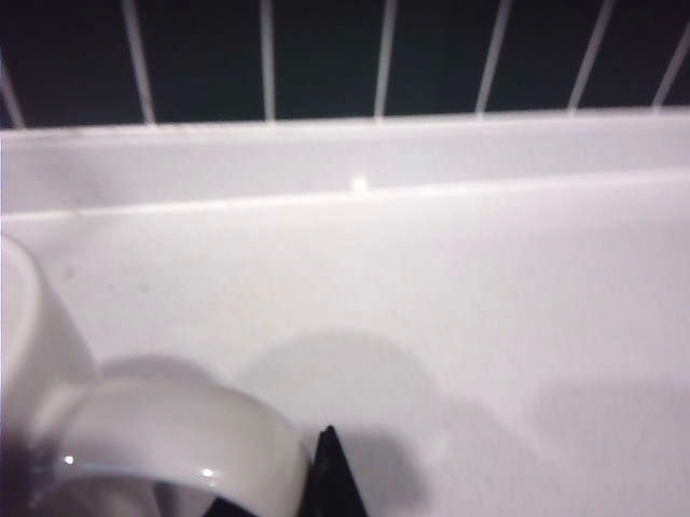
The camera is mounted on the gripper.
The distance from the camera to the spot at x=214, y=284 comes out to 0.288m.
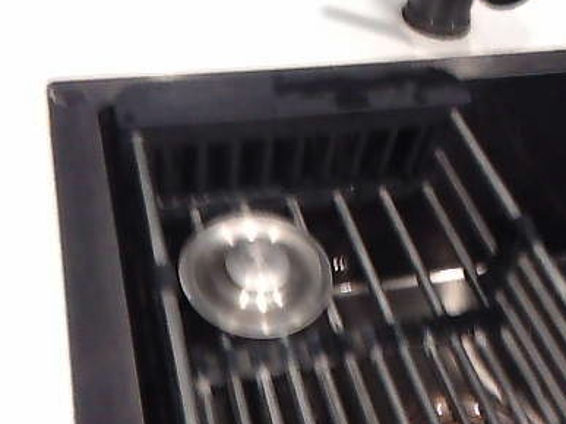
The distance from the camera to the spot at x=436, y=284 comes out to 0.416m.
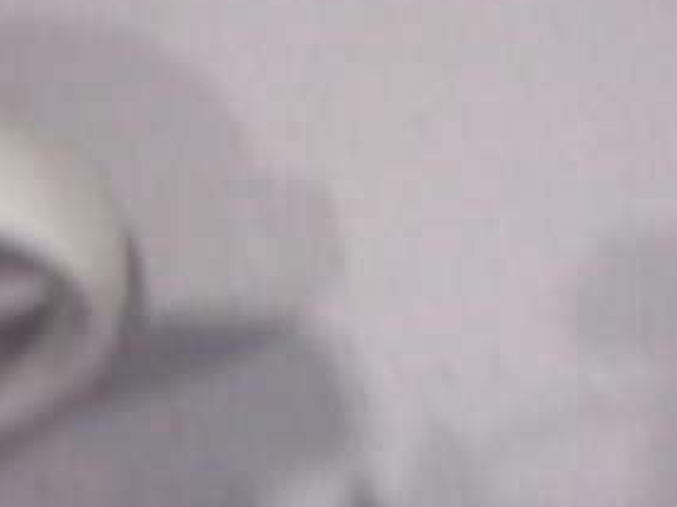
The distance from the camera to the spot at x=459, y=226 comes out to 0.240m.
